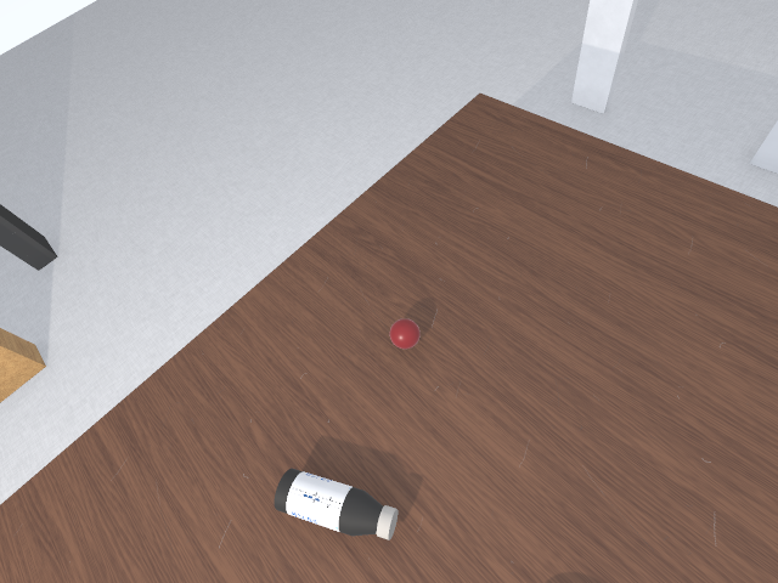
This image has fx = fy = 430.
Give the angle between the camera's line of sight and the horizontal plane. 56 deg
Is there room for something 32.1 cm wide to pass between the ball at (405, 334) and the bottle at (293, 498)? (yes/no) no
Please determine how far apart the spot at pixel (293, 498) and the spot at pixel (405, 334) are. 22.3 cm
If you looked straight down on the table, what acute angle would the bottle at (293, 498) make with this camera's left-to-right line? 17 deg
